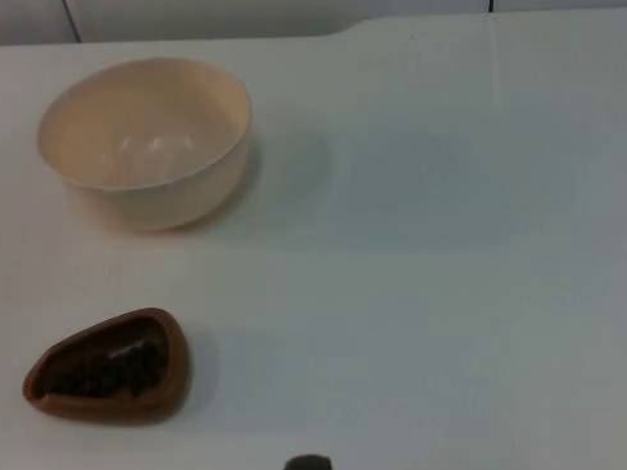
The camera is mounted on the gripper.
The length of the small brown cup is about 3.6 inches.
